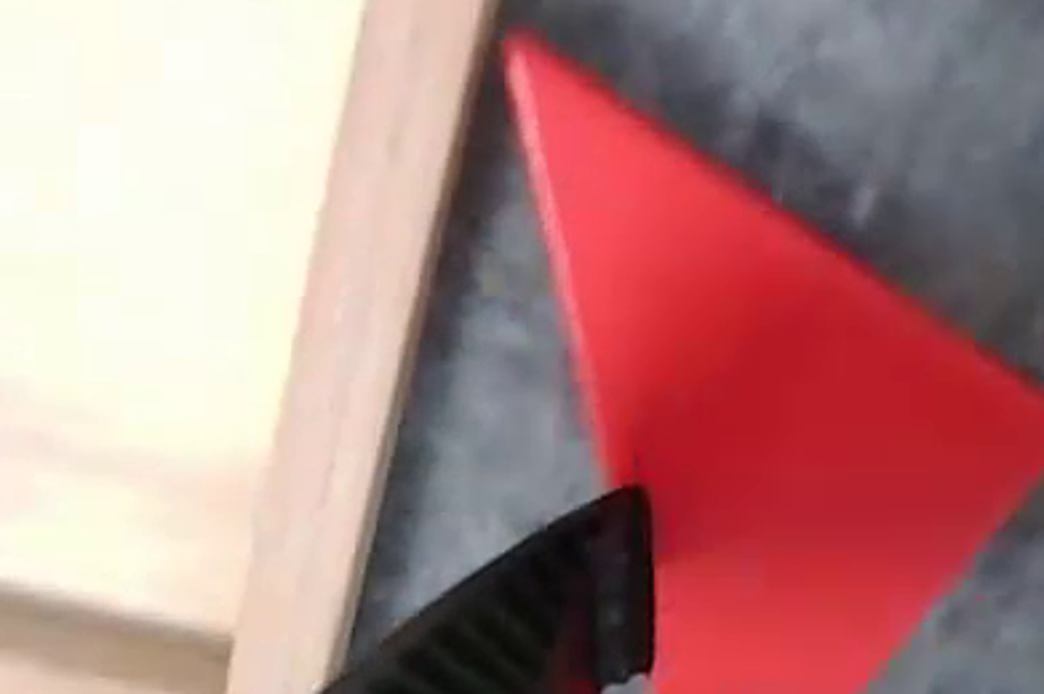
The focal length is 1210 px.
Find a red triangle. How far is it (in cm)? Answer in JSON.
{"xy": [829, 452], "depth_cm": 12.8}
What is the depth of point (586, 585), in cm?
11.2
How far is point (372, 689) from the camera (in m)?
0.093
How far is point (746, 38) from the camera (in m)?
0.122
